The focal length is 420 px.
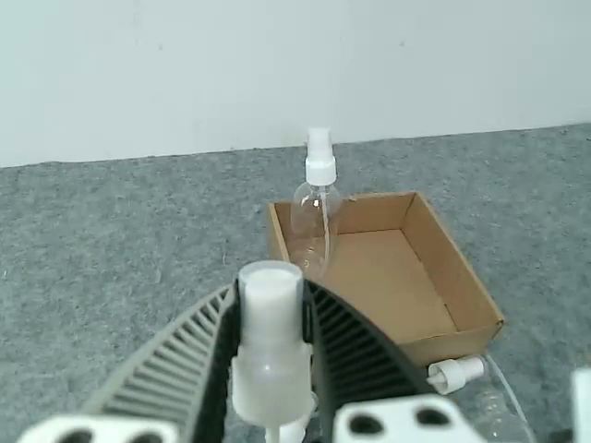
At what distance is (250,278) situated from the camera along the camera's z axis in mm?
126

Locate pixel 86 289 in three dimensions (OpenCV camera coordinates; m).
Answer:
(-0.207, 0.064, 0.416)

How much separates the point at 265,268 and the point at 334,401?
0.057 metres

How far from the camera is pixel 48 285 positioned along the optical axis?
0.415 meters

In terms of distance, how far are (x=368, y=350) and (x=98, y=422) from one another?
0.055m

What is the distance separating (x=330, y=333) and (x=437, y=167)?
1.789 feet

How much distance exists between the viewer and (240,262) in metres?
0.455

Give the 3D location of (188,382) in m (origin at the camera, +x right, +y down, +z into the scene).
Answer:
(-0.021, 0.032, 0.085)

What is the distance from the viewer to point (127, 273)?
434 millimetres

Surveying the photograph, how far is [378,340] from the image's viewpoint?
3.76 inches

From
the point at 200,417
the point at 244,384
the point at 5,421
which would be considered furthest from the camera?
the point at 5,421

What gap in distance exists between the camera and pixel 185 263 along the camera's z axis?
449mm

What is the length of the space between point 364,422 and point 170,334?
0.167ft

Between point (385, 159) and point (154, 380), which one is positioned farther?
point (385, 159)

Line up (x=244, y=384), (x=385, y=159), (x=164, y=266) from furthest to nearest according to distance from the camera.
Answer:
(x=385, y=159), (x=164, y=266), (x=244, y=384)

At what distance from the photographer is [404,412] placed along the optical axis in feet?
0.237

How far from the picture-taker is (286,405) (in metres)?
0.133

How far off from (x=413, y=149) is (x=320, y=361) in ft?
1.913

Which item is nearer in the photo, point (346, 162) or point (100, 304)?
point (100, 304)

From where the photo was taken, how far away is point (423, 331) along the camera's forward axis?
0.401 metres

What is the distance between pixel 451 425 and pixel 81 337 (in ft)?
1.253

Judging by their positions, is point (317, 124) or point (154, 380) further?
point (317, 124)

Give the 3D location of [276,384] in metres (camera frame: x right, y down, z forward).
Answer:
(-0.006, 0.050, 0.130)
